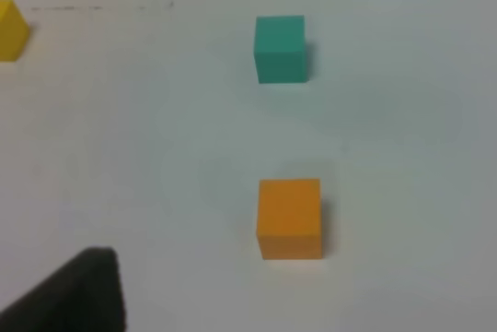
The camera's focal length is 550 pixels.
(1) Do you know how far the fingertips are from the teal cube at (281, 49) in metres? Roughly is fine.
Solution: 0.33
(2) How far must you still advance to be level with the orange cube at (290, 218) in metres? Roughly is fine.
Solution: 0.20
